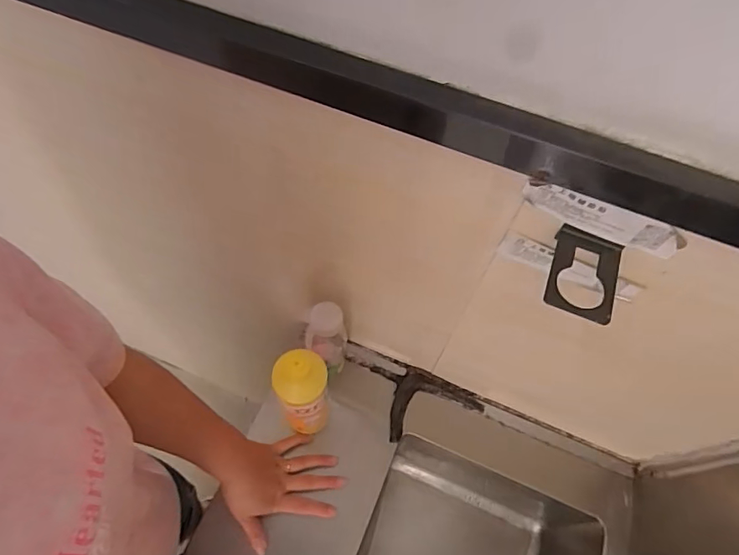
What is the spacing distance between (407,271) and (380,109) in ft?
0.719

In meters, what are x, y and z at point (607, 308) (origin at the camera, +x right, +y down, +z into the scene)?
(0.168, 0.022, 0.335)

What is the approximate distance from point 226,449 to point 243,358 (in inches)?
14.90

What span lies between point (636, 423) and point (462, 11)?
1.699ft

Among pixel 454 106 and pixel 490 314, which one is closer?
pixel 454 106

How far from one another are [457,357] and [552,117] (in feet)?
1.340

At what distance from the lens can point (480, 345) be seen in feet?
1.980

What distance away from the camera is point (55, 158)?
621 mm

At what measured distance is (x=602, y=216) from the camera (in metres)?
0.345

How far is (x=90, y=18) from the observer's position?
381mm

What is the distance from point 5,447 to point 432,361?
53.5 centimetres

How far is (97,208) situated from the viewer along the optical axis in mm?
690

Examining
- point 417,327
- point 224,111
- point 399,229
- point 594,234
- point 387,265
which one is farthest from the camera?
point 417,327

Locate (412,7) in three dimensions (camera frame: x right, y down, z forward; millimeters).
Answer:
(34, -211, 371)

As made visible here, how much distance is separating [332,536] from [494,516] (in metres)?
0.304

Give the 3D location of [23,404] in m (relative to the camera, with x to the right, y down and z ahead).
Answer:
(-0.196, 0.072, 0.269)

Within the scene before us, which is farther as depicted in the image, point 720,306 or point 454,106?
point 720,306

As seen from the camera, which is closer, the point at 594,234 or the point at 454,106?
the point at 454,106

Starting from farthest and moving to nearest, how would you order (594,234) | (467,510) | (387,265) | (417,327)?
(467,510)
(417,327)
(387,265)
(594,234)

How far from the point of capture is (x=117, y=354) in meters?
0.437

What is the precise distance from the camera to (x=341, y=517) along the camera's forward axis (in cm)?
68.5

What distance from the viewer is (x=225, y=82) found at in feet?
1.258

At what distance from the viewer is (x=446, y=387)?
2.359 feet
